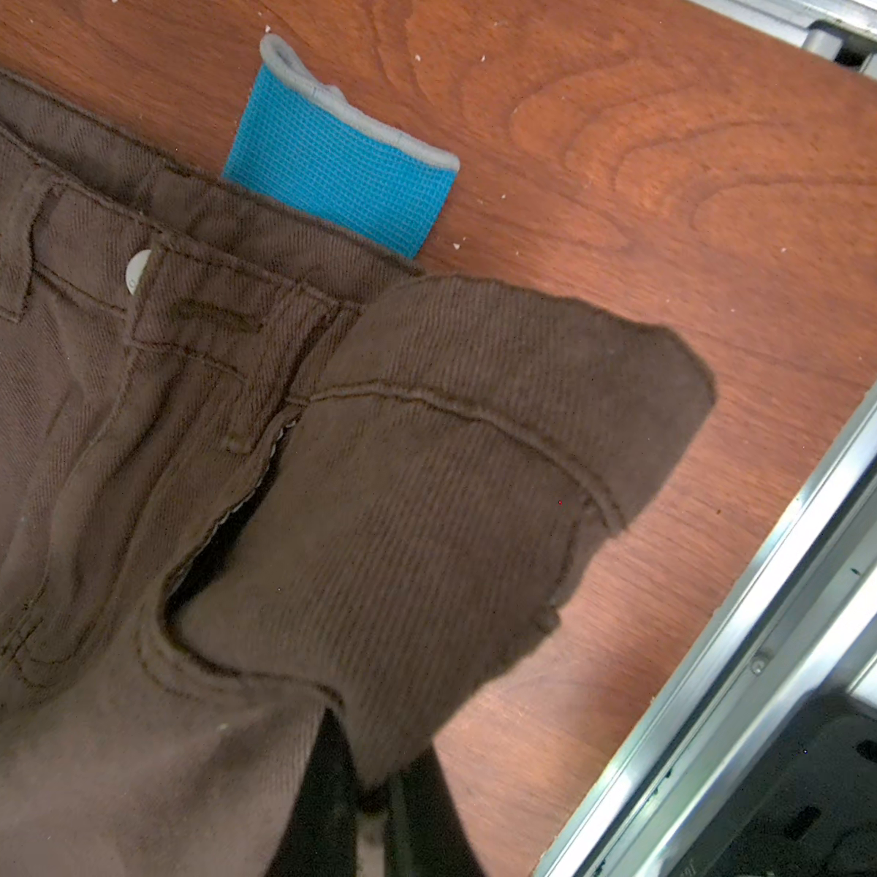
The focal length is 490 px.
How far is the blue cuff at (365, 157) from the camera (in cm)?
16.0
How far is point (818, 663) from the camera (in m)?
0.169
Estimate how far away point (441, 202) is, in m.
0.162
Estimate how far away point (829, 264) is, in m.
0.150
